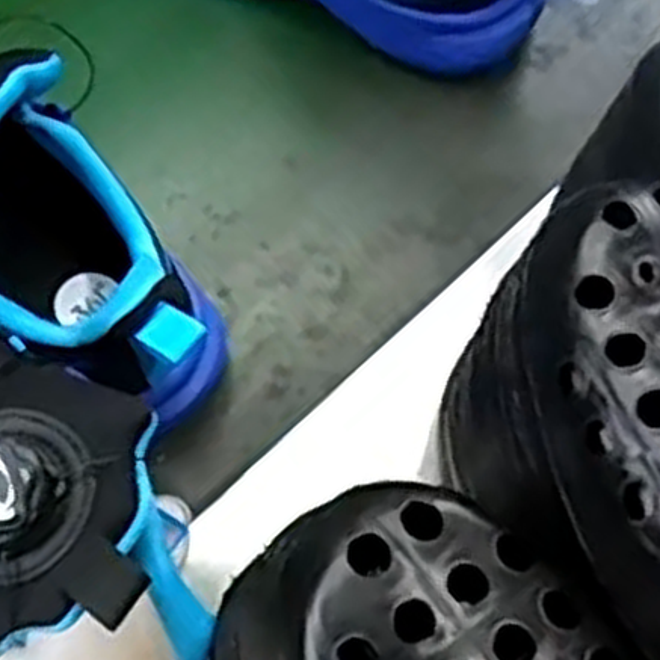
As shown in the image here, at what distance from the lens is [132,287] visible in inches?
14.95

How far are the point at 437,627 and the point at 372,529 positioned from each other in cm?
2.6

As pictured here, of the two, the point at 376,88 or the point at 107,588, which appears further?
the point at 376,88

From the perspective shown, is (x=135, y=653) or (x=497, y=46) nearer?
(x=135, y=653)

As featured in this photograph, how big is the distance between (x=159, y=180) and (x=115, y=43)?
0.077m

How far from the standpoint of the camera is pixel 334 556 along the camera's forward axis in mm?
275

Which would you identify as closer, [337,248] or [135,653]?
[135,653]

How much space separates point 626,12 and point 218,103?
0.202 metres

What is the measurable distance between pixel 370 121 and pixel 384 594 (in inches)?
12.24

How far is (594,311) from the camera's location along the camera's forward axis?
0.285m

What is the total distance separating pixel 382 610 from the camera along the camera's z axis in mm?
269

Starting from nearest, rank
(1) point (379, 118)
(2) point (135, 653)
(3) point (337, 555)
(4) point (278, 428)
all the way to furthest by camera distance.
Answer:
(3) point (337, 555)
(2) point (135, 653)
(4) point (278, 428)
(1) point (379, 118)

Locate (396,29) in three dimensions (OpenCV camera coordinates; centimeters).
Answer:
(3.1, -13.8, 51.9)

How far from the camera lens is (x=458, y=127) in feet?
1.780

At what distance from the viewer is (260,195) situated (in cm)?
51.3

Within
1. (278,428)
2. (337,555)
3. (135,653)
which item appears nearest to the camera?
(337,555)

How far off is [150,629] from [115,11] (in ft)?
1.003

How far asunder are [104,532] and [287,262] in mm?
226

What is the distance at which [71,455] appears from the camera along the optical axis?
0.299 m

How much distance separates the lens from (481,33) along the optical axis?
509mm

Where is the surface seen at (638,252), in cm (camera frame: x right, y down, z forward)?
(7.7, -2.0, 29.1)

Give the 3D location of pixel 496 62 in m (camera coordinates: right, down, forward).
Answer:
(0.078, -0.126, 0.536)

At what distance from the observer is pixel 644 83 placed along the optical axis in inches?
15.43
